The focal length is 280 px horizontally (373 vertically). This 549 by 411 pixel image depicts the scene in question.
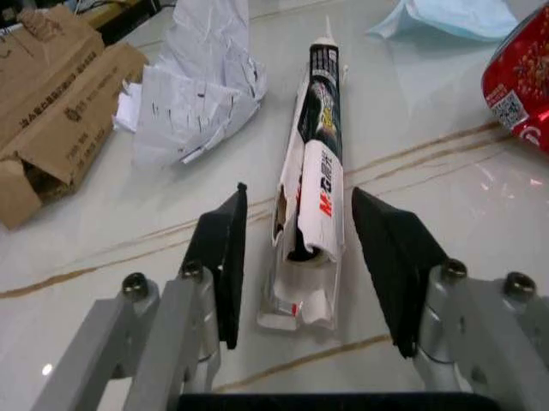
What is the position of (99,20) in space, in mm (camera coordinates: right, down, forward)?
(-643, -528, 1016)

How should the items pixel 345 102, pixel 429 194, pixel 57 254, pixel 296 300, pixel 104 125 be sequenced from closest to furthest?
pixel 296 300 → pixel 429 194 → pixel 57 254 → pixel 345 102 → pixel 104 125

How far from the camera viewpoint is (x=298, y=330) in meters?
0.108

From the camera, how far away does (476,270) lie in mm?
106

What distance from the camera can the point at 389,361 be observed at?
0.094 metres

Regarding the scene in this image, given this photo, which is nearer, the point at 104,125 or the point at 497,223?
the point at 497,223

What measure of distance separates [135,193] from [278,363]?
137mm

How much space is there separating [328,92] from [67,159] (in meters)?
0.197

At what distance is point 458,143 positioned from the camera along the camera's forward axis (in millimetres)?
152

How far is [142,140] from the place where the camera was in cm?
17.7

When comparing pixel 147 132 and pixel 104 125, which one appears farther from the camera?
pixel 104 125

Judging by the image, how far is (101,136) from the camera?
245 millimetres

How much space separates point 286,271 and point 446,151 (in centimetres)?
10.5

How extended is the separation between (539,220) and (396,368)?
8.0 cm

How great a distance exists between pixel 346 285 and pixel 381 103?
119 mm

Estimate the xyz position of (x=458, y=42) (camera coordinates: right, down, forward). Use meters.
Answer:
(0.152, -0.103, 0.224)

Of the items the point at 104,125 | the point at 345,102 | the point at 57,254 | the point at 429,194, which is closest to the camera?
the point at 429,194

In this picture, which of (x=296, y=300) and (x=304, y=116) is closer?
(x=296, y=300)

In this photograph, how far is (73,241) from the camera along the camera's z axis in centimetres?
16.8

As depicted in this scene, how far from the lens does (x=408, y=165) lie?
149 mm

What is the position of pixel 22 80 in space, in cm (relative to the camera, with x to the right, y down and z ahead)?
(-21.2, -8.2, 23.2)

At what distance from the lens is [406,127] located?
170 mm

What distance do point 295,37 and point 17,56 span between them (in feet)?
0.874
